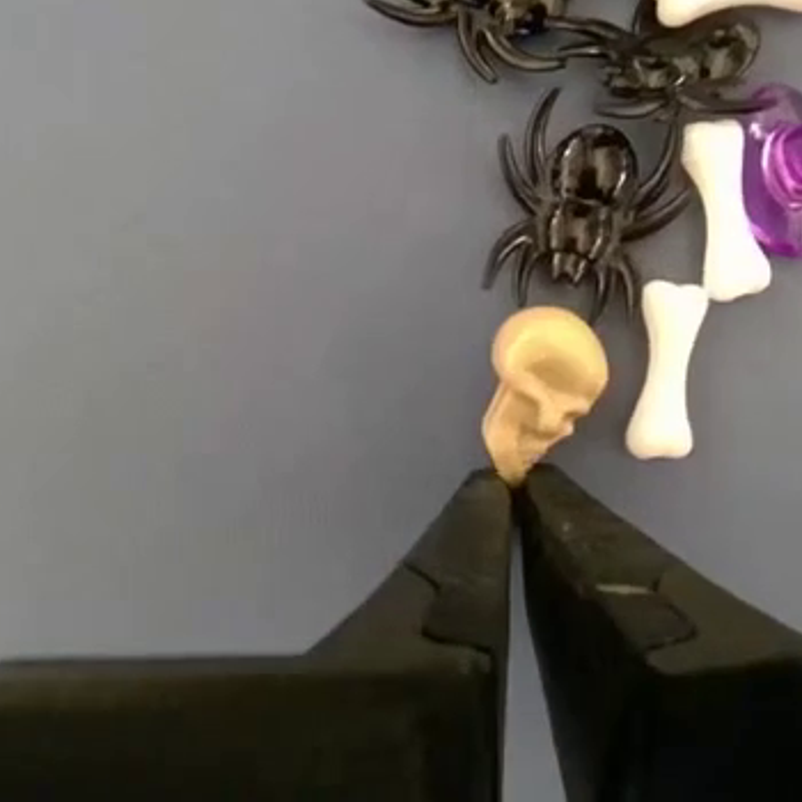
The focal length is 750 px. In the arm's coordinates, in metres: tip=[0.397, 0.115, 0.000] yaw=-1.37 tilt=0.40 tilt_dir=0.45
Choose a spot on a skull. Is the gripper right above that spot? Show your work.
Skull: at (548, 358)
Spot straight below the gripper: (510, 519)
Error right in the image ≈ 0.005 m
Error up in the image ≈ 0.024 m
Image right, in the arm's axes = (cos(yaw), sin(yaw)) = (cos(-1.37), sin(-1.37)) = (0.199, -0.980)
Image up, in the arm's axes = (-sin(yaw), cos(yaw)) = (0.980, 0.199)
Move = error right × image right + error up × image up = 0.005 × (0.199, -0.980) + 0.024 × (0.980, 0.199) = (0.025, 0.000) m
Target = tip + move = (0.397, 0.115) + (0.025, 0.000) = (0.422, 0.115) m
Distance to move = √(0.025² + 0.000²) = 0.025 m
Lined up (within 0.02 m)? 0.025 ≥ 0.02, so no
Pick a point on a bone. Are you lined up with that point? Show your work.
Bone: at (677, 301)
Spot straight below the gripper: (510, 519)
Error right in the image ≈ 0.023 m
Error up in the image ≈ 0.032 m
Image right, in the arm's axes = (cos(yaw), sin(yaw)) = (cos(-1.37), sin(-1.37)) = (0.199, -0.980)
Image up, in the arm's axes = (-sin(yaw), cos(yaw)) = (0.980, 0.199)
Move = error right × image right + error up × image up = 0.023 × (0.199, -0.980) + 0.032 × (0.980, 0.199) = (0.036, -0.016) m
Target = tip + move = (0.397, 0.115) + (0.036, -0.016) = (0.433, 0.099) m
Distance to move = √(0.036² + (-0.016)²) = 0.039 m
Lined up (within 0.02 m)? 0.039 ≥ 0.02, so no
